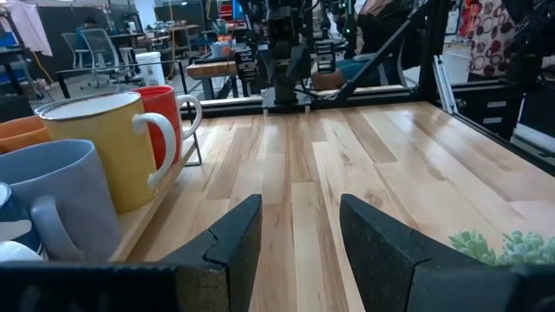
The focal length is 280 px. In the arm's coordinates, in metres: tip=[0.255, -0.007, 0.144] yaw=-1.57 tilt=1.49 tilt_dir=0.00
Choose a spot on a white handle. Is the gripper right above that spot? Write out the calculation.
White handle: at (149, 117)
Where the gripper would land: below the image
Gap right in the image: about -0.142 m
Gap up in the image: about 0.183 m
Image right, in the arm's axes = (cos(yaw), sin(yaw)) = (cos(-1.57), sin(-1.57)) = (0.001, -1.000)
Image up, in the arm's axes = (-sin(yaw), cos(yaw)) = (1.000, 0.001)
Move = gap right * image right + gap up * image up = -0.142 * (0.001, -1.000) + 0.183 * (1.000, 0.001) = (0.183, 0.142) m
New position = tip + move = (0.255, -0.007) + (0.183, 0.142) = (0.438, 0.135) m
Distance to move = sqrt(0.183^2 + 0.142^2) = 0.232 m
Lined up (within 0.02 m)? 0.232 >= 0.02, so no
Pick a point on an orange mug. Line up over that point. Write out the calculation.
Orange mug: at (23, 138)
Where the gripper would land: below the image
Gap right in the image: about -0.275 m
Gap up in the image: about 0.177 m
Image right, in the arm's axes = (cos(yaw), sin(yaw)) = (cos(-1.57), sin(-1.57)) = (0.001, -1.000)
Image up, in the arm's axes = (-sin(yaw), cos(yaw)) = (1.000, 0.001)
Move = gap right * image right + gap up * image up = -0.275 * (0.001, -1.000) + 0.177 * (1.000, 0.001) = (0.177, 0.275) m
New position = tip + move = (0.255, -0.007) + (0.177, 0.275) = (0.432, 0.268) m
Distance to move = sqrt(0.177^2 + 0.275^2) = 0.327 m
Lined up to begin with (within 0.02 m)? 0.327 >= 0.02, so no
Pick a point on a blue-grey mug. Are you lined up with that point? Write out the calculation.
Blue-grey mug: at (81, 230)
Where the gripper would land: below the image
Gap right in the image: about -0.176 m
Gap up in the image: about 0.088 m
Image right, in the arm's axes = (cos(yaw), sin(yaw)) = (cos(-1.57), sin(-1.57)) = (0.001, -1.000)
Image up, in the arm's axes = (-sin(yaw), cos(yaw)) = (1.000, 0.001)
Move = gap right * image right + gap up * image up = -0.176 * (0.001, -1.000) + 0.088 * (1.000, 0.001) = (0.088, 0.176) m
New position = tip + move = (0.255, -0.007) + (0.088, 0.176) = (0.343, 0.169) m
Distance to move = sqrt(0.088^2 + 0.176^2) = 0.197 m
Lined up (within 0.02 m)? 0.197 >= 0.02, so no
